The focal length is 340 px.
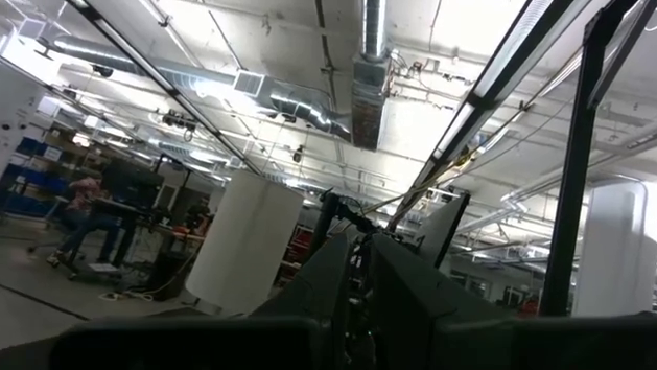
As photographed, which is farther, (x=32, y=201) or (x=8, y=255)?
(x=32, y=201)

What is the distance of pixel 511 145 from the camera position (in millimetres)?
3348

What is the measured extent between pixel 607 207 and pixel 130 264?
4816mm

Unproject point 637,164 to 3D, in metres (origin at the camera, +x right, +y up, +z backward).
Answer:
(2.730, 0.179, -2.945)

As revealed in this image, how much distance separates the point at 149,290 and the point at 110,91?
2851 millimetres

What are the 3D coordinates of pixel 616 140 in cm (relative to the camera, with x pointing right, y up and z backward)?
(235.2, 36.2, -272.3)

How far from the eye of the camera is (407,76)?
9.386 feet

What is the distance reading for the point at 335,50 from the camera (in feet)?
9.22

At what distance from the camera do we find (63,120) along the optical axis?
4.36 metres

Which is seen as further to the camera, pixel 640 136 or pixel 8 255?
pixel 8 255

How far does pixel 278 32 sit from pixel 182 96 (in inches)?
68.34

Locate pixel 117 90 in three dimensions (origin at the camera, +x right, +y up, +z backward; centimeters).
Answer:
(-289.3, 129.5, -461.8)

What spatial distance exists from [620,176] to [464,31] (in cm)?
219.0

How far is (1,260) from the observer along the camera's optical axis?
9.858 ft

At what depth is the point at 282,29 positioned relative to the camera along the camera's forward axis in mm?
2764

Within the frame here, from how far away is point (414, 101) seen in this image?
3170 millimetres

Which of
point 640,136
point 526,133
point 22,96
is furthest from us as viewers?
point 22,96

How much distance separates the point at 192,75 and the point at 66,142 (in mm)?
2315

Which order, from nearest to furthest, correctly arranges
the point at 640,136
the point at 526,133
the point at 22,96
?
the point at 640,136, the point at 526,133, the point at 22,96

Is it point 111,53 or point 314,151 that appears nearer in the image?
point 111,53

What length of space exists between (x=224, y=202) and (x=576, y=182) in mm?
656

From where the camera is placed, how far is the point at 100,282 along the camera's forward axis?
129.27 inches

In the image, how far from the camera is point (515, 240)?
444.9 cm
